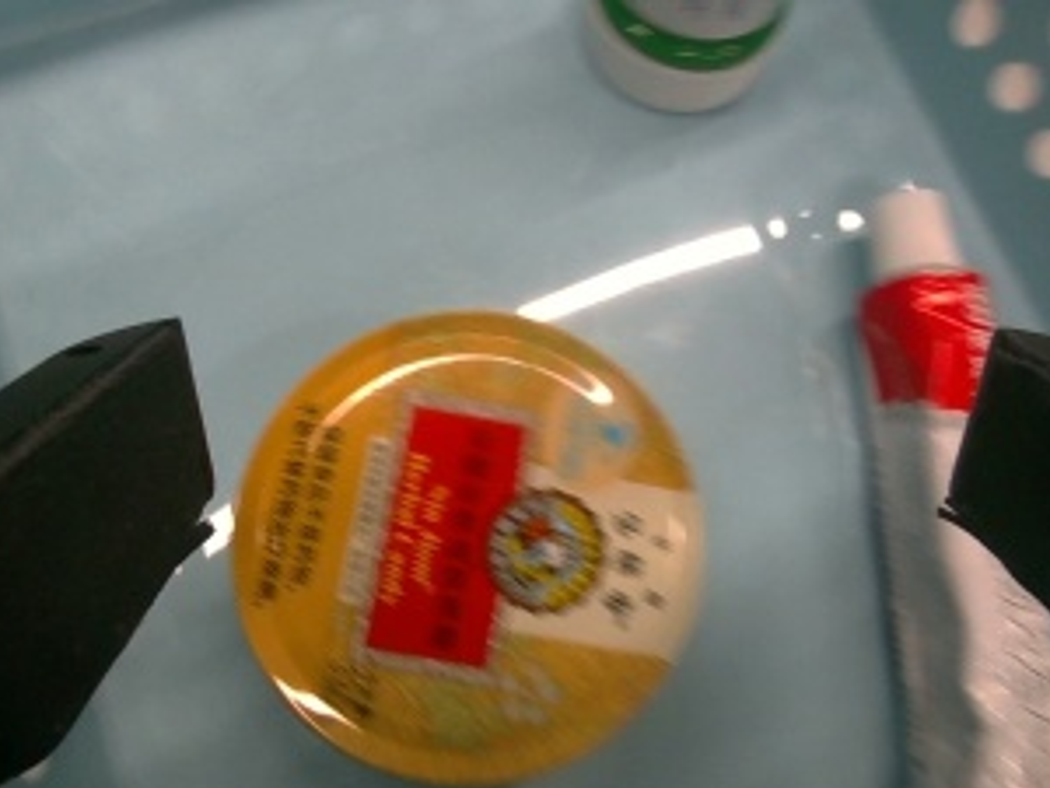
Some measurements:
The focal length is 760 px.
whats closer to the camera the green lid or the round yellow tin the round yellow tin
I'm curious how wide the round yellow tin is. 66 millimeters
